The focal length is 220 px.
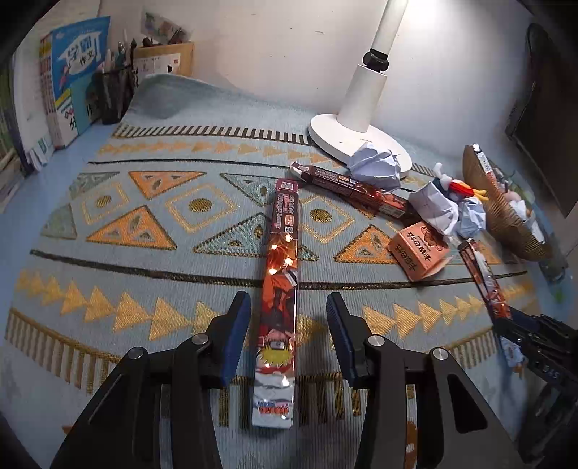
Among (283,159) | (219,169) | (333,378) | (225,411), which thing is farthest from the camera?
(283,159)

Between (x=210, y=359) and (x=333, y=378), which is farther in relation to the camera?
(x=333, y=378)

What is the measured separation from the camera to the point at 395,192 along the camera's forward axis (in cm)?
23.8

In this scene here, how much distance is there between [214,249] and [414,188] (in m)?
0.258

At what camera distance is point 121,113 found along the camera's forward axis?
0.243 meters

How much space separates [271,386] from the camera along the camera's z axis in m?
0.086

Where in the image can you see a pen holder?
(112,94)

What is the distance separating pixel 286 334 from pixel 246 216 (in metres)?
0.099

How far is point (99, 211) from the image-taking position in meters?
0.143

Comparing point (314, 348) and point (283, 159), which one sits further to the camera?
point (283, 159)

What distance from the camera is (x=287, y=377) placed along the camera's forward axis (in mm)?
90

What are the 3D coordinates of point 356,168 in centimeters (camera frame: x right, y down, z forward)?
(7.0, -7.2, 20.5)

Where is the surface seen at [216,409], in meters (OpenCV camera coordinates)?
(-0.037, 0.088, 0.087)

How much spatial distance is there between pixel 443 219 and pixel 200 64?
0.402 m

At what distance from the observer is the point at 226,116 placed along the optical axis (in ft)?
0.908

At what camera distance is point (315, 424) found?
90 millimetres

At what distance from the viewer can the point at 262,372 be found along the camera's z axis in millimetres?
90

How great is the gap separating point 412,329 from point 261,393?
0.116 metres
